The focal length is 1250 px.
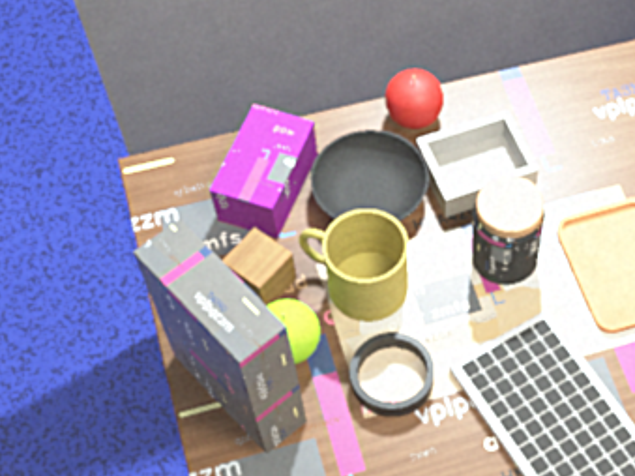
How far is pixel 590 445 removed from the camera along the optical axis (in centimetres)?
128.4

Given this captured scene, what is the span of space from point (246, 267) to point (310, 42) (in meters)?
0.574

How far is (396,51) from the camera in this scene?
191.9 cm

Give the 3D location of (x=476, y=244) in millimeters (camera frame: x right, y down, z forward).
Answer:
(175, 7, 1370)

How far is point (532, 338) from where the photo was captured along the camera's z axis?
1.352m

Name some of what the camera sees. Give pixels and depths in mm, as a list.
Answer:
- box (265, 171): 1437 mm
- tray (622, 265): 1408 mm

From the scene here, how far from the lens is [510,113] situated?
1538 mm

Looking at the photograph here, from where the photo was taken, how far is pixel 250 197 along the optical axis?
142.0 cm

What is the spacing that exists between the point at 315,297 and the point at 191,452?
22.3cm

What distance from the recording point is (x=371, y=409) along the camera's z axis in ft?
4.371

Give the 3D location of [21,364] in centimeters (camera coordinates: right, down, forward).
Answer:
(-55.0, 23.9, 242.8)

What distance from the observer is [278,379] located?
121.9 centimetres

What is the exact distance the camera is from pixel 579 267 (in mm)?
1411
